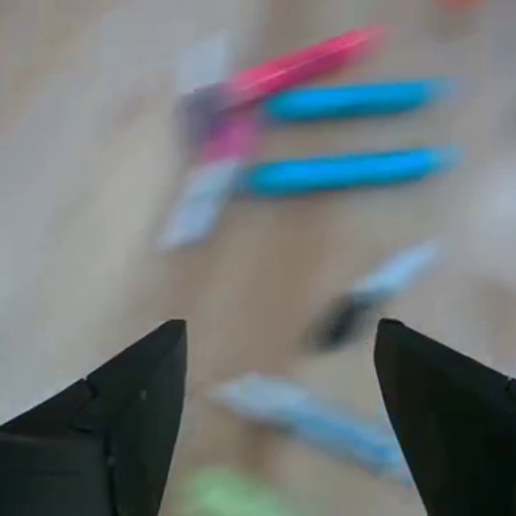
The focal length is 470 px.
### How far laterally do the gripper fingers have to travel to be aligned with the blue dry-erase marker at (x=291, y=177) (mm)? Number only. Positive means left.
-15

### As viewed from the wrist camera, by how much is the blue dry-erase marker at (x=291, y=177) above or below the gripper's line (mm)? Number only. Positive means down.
-14

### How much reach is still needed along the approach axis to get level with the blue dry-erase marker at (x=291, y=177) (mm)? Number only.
146

